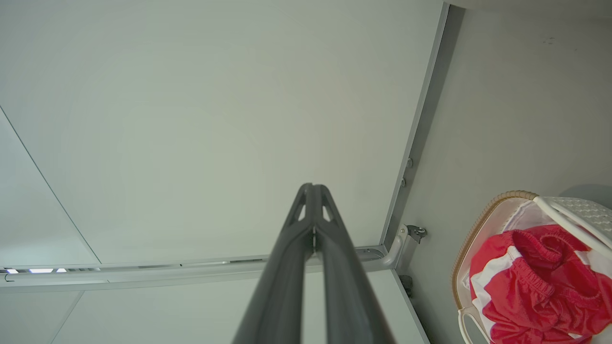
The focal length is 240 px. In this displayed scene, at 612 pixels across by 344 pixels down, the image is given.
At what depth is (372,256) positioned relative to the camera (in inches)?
42.98

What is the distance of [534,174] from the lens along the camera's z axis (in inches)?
18.38

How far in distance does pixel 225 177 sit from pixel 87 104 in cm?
42.2

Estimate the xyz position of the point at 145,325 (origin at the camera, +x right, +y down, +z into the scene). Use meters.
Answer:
(-0.555, 0.471, 0.777)

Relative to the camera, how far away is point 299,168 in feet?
2.718

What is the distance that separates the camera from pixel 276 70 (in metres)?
0.650

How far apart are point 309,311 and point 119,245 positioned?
0.802 m

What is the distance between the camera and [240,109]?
0.696m

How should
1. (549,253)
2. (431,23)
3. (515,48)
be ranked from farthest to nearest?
1. (431,23)
2. (515,48)
3. (549,253)

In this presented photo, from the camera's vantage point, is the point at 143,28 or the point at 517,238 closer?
the point at 517,238

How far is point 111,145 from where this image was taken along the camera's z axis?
0.691 metres

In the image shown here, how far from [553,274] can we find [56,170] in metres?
1.234

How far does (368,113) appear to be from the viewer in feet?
2.424

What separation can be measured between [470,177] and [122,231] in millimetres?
1208

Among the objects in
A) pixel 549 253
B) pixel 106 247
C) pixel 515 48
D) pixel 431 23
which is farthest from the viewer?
pixel 106 247

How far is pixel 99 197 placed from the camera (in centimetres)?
78.4

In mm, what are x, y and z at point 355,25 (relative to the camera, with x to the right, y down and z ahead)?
(127, -425, 602)

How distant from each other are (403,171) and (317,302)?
58.0cm

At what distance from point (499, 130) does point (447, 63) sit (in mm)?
291

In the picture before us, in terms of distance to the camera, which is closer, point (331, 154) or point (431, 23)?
point (431, 23)

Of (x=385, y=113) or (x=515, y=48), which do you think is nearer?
(x=515, y=48)

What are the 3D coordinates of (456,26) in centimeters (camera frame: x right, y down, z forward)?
(42.6, -46.0, 64.6)

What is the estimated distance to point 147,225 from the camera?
2.885 feet
